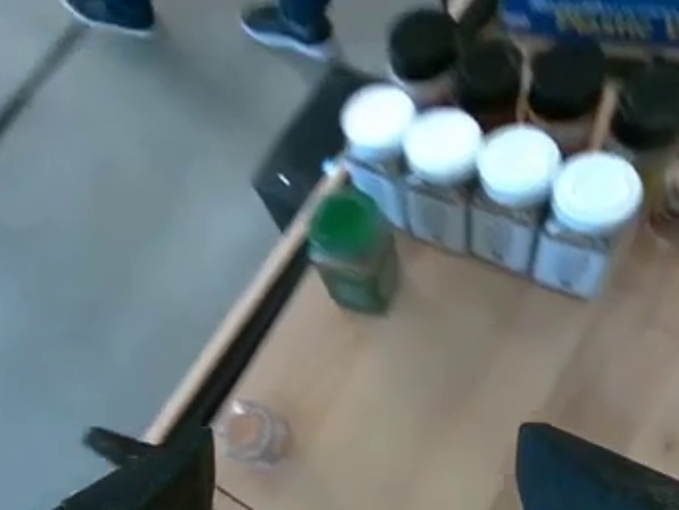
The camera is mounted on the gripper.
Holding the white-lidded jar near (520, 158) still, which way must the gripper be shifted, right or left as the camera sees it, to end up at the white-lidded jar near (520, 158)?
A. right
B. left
A
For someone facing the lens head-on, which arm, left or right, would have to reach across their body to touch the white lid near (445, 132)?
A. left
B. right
B
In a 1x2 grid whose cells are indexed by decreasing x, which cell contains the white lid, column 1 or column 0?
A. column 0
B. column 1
A
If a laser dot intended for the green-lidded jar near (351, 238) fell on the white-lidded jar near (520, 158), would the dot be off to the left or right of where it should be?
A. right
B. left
A
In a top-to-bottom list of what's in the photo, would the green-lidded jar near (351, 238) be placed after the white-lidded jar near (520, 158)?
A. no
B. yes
B
